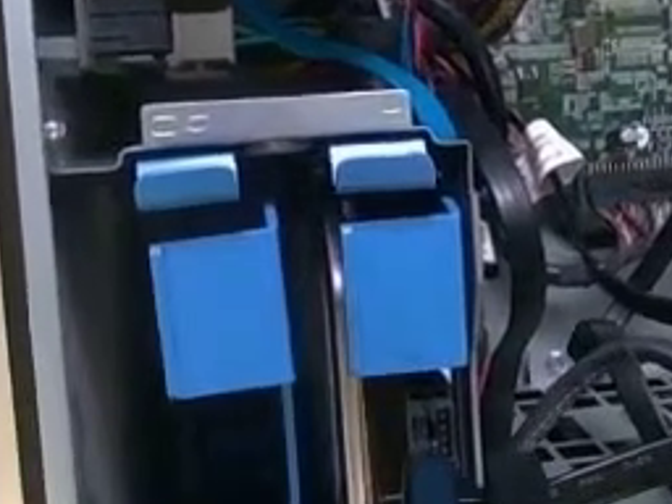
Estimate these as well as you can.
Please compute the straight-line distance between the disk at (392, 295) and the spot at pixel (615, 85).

16.7 cm

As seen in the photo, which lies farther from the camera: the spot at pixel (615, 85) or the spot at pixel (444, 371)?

The spot at pixel (615, 85)

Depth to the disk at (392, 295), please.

17.4 cm

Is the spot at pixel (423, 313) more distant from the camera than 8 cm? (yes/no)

Yes

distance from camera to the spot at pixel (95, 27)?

17.9 cm

